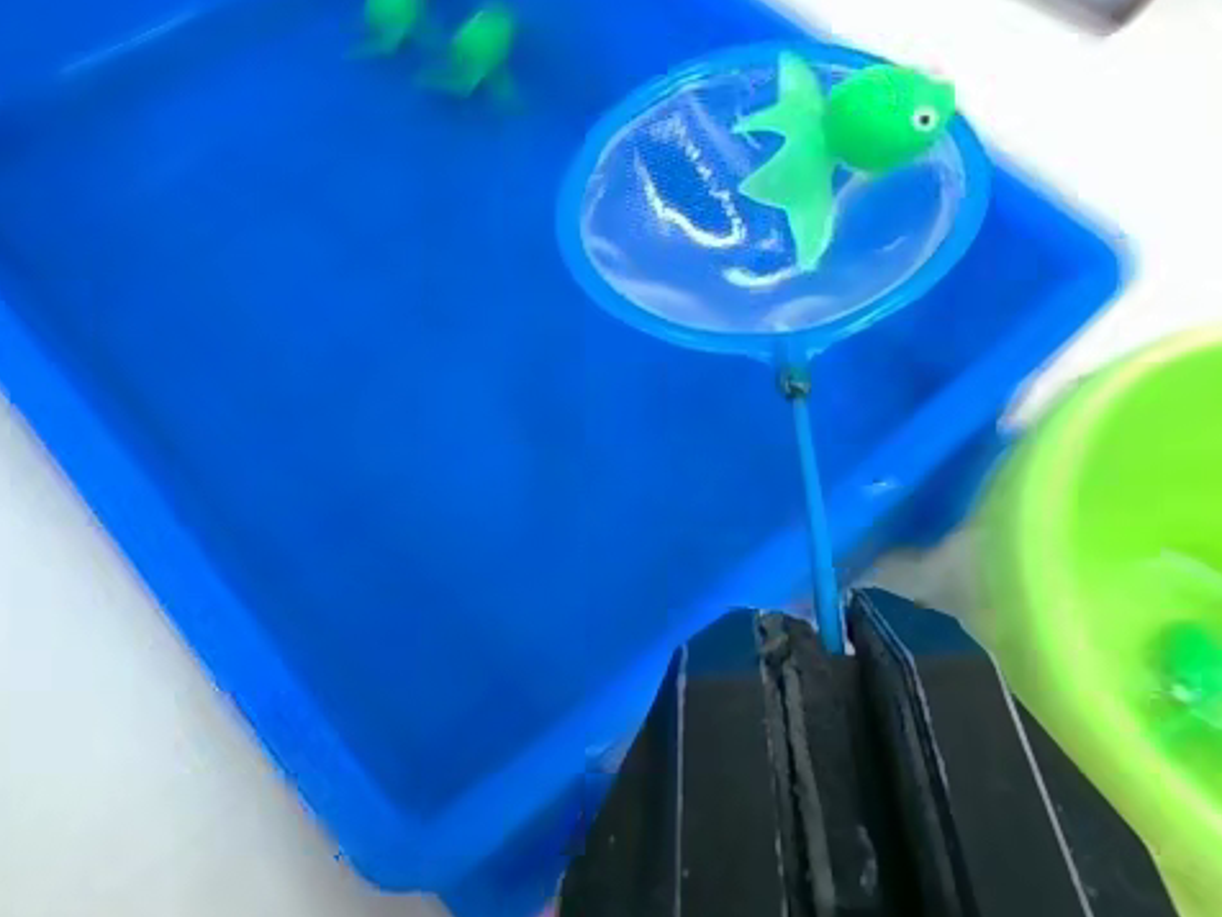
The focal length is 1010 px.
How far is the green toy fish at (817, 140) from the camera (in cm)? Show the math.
Physical size ≈ 3.5 cm
Endpoints: (757, 202), (892, 64)
Size in the image = √((892 - 757)² + (202 - 64)²) = 193 px
Depth = focal length × physical size / size in the image = 1010 × 3.5 / 193 = 18.3 cm
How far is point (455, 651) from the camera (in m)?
0.233
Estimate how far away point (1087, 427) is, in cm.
18.4
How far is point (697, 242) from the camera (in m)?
0.186
